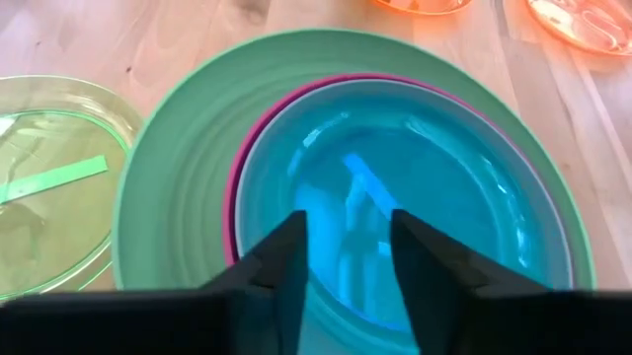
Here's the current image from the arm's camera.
Give me the range from the camera to the spot at (x=151, y=161). Answer in a sentence.
Answer:
By my estimate, the spot at (x=151, y=161) is 6.3 inches from the camera.
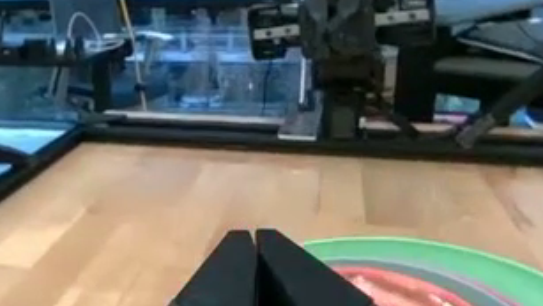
Give me the range from the camera to the spot at (x=110, y=57). Answer in a sentence.
Answer:
By my estimate, the spot at (x=110, y=57) is 87.7 inches from the camera.
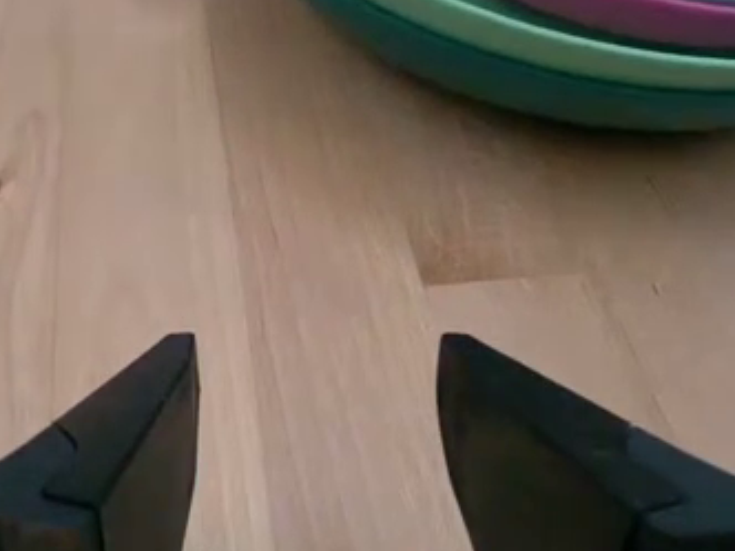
Give me the range from the camera to the spot at (x=392, y=549). Answer in a sentence.
Answer:
By my estimate, the spot at (x=392, y=549) is 6.1 inches from the camera.
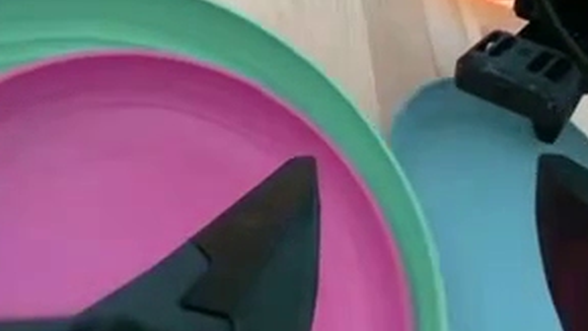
Give me the range from the camera to the spot at (x=153, y=108). Answer in a sentence.
Answer:
By my estimate, the spot at (x=153, y=108) is 10.6 inches from the camera.
